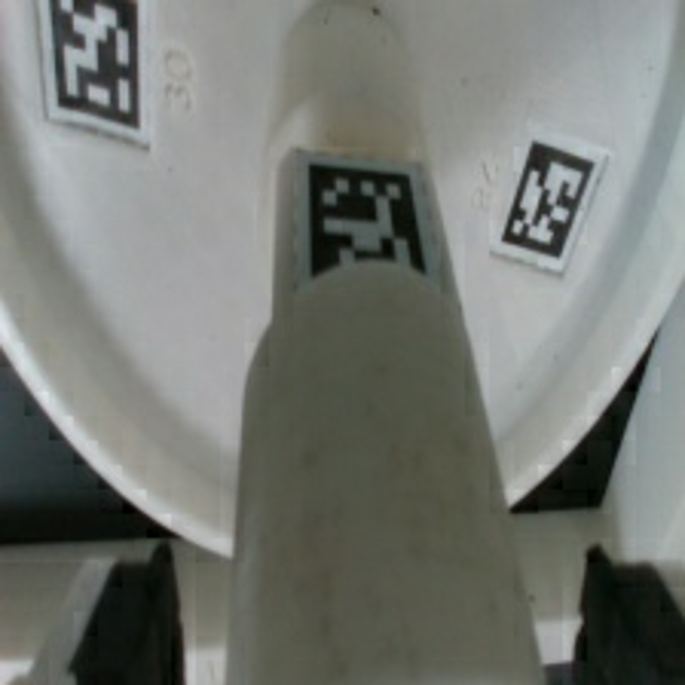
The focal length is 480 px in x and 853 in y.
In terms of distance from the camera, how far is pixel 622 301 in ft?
0.528

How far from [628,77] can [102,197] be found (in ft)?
0.483

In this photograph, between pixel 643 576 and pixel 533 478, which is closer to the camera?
pixel 643 576

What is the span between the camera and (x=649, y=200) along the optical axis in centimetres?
14.8

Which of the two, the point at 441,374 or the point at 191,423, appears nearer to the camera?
the point at 441,374

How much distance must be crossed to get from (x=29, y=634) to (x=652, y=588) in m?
0.210

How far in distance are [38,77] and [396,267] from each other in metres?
0.101

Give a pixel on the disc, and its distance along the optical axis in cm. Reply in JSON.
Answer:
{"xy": [185, 276], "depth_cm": 14.9}

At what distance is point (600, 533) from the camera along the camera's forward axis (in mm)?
209

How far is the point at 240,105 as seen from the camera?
128 mm

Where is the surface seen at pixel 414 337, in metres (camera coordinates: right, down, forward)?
(0.010, 0.000, 0.072)

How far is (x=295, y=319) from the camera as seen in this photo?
7.7 centimetres

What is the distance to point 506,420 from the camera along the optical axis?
18.5 cm

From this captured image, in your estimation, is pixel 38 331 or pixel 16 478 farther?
pixel 16 478

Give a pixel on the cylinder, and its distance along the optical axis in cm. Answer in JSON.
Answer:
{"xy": [374, 429], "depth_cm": 6.4}

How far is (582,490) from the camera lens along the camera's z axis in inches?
8.25

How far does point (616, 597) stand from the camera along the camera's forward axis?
2.91 inches

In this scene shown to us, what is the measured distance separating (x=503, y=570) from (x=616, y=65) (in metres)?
0.107

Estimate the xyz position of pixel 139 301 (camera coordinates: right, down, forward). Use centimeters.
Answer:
(-6.5, -0.6, 15.1)
